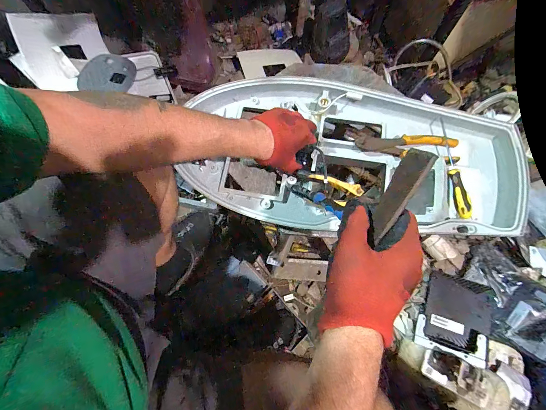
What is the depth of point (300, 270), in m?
0.777
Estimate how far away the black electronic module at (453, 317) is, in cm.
71.7
